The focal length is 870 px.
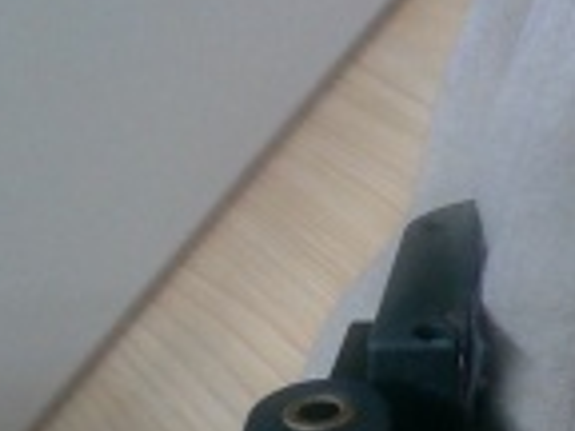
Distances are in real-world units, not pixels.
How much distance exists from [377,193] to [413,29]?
0.234 ft

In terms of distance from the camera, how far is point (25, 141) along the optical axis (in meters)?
0.277

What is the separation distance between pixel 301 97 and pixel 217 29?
4.0cm

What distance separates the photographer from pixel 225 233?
0.310 metres

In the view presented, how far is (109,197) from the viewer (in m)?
0.296

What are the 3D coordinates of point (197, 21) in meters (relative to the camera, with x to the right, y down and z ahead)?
(-0.026, -0.061, 0.289)

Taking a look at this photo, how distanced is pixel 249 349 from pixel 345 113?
0.089 m

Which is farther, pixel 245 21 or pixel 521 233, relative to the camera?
pixel 245 21

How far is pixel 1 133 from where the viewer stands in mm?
273

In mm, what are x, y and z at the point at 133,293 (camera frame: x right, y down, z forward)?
(-49, 26, 312)

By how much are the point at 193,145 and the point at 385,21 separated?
84mm

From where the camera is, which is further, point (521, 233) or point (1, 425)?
point (1, 425)

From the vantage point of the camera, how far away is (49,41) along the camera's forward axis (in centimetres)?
26.9

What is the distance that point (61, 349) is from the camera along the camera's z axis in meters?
0.306

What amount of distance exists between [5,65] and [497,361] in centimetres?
21.7

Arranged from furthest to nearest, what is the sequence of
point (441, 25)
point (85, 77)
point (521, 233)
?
point (441, 25), point (85, 77), point (521, 233)

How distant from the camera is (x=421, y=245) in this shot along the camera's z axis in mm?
94

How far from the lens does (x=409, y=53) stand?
0.304 meters

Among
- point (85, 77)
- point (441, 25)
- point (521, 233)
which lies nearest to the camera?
point (521, 233)

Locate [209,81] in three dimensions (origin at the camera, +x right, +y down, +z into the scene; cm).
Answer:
(-2.3, -4.3, 29.8)

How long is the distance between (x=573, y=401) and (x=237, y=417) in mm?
196

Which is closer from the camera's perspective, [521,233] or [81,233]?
[521,233]

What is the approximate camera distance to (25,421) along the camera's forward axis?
0.308 metres
